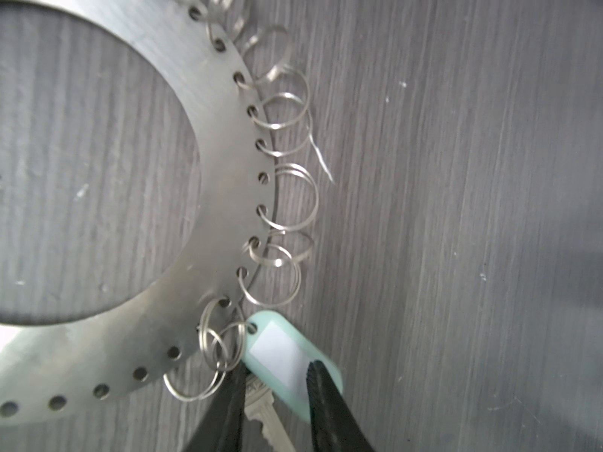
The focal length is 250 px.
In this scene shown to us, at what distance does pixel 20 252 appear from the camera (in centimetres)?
6.7

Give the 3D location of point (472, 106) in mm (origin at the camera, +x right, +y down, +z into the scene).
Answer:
(93, -61, 148)

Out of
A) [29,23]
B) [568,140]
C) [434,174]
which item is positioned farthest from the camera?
[568,140]

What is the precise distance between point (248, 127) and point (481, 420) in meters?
0.210

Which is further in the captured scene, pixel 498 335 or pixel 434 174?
pixel 498 335

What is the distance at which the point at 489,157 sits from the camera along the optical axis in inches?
6.17

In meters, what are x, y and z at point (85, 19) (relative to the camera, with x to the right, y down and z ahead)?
(-0.066, -0.059, 0.072)

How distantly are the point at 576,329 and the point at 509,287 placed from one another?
0.094m

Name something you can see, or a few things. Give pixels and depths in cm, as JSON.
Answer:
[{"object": "silver key", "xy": [266, 411], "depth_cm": 10.3}, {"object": "pale green tag", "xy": [277, 352], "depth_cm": 10.1}]

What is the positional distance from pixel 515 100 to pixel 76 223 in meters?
0.228

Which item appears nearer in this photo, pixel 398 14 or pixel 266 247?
pixel 266 247

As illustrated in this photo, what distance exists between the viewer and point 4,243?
0.065 metres

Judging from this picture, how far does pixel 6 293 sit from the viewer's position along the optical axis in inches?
2.59

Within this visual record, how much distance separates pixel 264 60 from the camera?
0.097 m

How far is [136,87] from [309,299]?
0.319 feet

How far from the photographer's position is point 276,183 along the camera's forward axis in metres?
0.101

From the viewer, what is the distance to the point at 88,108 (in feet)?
0.239

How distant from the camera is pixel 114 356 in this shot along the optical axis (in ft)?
0.257
